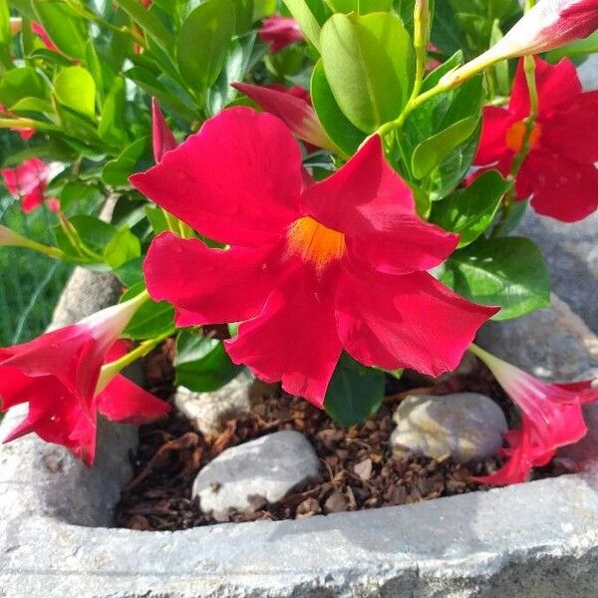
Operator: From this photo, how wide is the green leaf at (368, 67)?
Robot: Close to 31mm.
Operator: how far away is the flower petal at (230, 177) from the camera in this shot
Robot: Looks like 319mm.
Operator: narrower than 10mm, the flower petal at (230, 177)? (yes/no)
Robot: no
